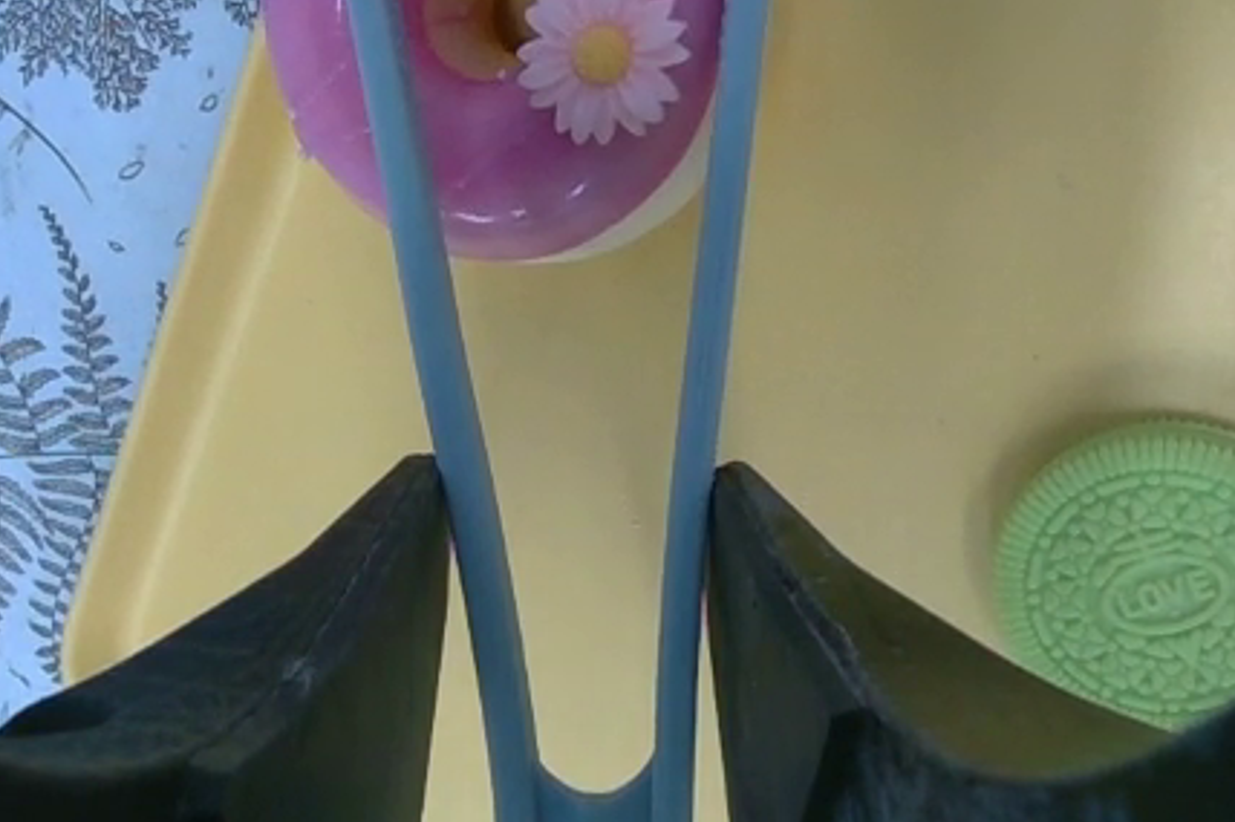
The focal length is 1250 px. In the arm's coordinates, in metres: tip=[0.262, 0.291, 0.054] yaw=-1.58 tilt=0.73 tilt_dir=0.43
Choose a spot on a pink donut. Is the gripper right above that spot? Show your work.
Pink donut: at (517, 4)
Where the gripper would land: (687, 390)
Offset right in the image ≈ -0.016 m
Offset up in the image ≈ 0.057 m
Image right, in the arm's axes = (cos(yaw), sin(yaw)) = (cos(-1.58), sin(-1.58)) = (-0.009, -1.000)
Image up, in the arm's axes = (-sin(yaw), cos(yaw)) = (1.000, -0.009)
Move = offset right × image right + offset up × image up = -0.016 × (-0.009, -1.000) + 0.057 × (1.000, -0.009) = (0.057, 0.015) m
New position = tip + move = (0.262, 0.291) + (0.057, 0.015) = (0.319, 0.306) m
Length of the move = √(0.057² + 0.015²) = 0.059 m
Lined up (within 0.02 m)? 0.059 ≥ 0.02, so no
